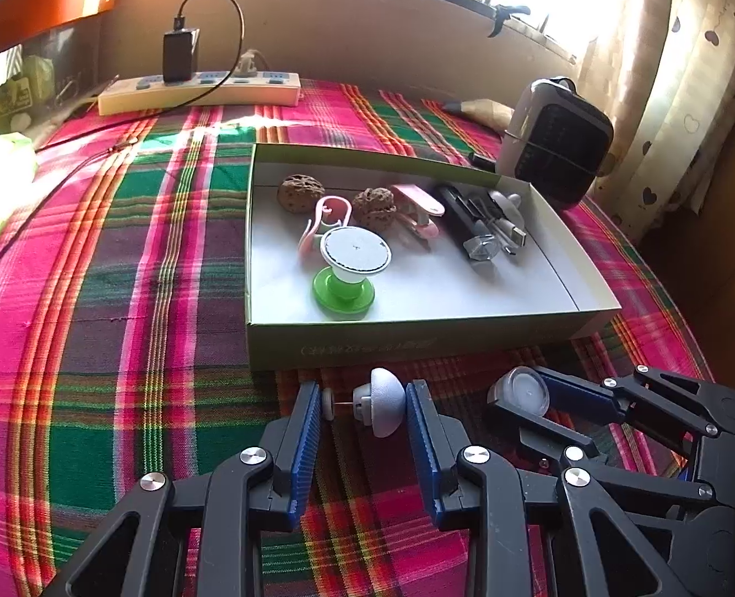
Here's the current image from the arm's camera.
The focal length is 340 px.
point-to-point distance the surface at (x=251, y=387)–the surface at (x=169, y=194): 6.2 inches.
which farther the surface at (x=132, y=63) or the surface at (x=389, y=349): The surface at (x=132, y=63).
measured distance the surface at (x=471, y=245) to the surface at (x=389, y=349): 4.3 inches.
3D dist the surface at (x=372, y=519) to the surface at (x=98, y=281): 7.2 inches.
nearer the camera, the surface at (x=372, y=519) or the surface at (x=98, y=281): The surface at (x=372, y=519).
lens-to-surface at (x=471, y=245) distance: 8.7 inches.
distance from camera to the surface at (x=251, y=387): 5.4 inches.
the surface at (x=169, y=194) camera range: 7.9 inches.
